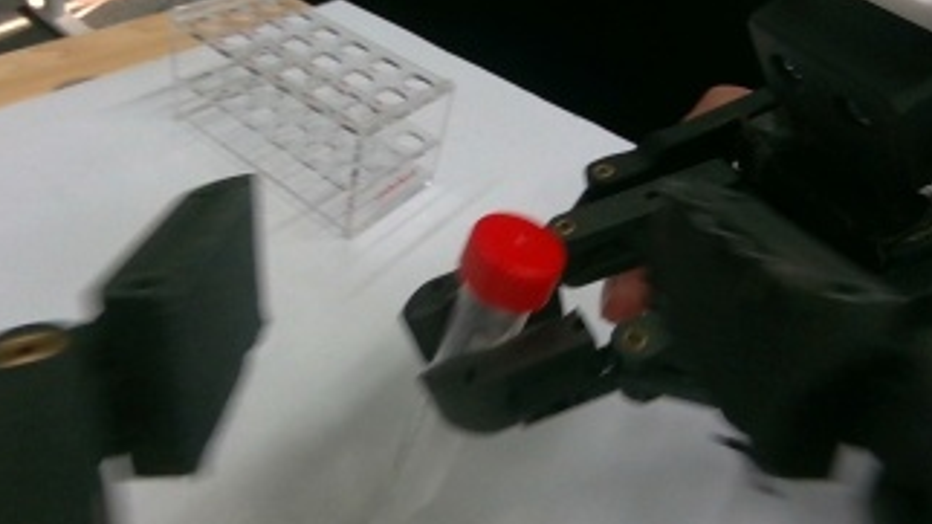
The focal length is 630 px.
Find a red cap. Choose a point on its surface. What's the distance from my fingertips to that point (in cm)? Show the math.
Where the fingertips would meet: at (453, 239), depth ≈ 11.4 cm
Red cap: at (513, 262), depth ≈ 13.0 cm
Forward = object depth - fingertip depth = 13.0 - 11.4 = 1.6 cm
Right of the fingertips ≈ 1.4 cm
Down from the fingertips ≈ 0.6 cm
Straight-line distance = sqrt(forward^2 + right^2 + down^2) = sqrt(1.6^2 + 1.4^2 + 0.6^2) = 2.2 cm
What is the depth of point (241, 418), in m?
0.26
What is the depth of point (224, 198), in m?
0.09
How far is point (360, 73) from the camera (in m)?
0.35
